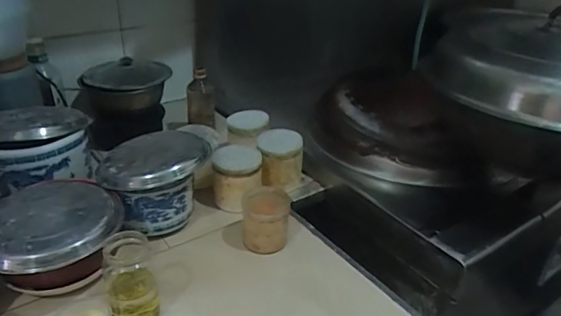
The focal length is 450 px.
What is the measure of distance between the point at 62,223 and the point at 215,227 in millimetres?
287

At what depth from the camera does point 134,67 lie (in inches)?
42.21

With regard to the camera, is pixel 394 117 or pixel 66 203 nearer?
pixel 66 203

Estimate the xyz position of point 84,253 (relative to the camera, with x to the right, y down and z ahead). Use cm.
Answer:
(-26.9, 13.1, 62.1)

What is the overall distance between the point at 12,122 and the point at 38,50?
226mm

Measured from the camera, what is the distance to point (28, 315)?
0.660 meters

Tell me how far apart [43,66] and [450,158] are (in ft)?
3.037

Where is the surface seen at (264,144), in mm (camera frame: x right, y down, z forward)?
(-33, -29, 948)

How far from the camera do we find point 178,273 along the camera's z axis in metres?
0.737

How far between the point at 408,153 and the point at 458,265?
347 mm

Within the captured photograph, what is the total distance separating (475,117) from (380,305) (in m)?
0.397

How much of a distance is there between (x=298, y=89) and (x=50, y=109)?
74.4cm

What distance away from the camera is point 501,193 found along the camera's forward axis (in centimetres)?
97.3

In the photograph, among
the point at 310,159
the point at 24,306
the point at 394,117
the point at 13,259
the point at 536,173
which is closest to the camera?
the point at 13,259

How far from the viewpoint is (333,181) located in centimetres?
101.2

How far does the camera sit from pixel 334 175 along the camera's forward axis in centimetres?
101.1

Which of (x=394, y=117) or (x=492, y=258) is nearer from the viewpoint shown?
(x=492, y=258)

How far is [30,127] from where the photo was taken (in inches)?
29.77

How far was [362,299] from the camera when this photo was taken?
0.716 m

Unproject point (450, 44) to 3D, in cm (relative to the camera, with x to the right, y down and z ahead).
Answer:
(34.4, -23.1, 91.7)

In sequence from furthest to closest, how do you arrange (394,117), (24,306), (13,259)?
(394,117)
(24,306)
(13,259)

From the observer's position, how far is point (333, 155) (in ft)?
3.357
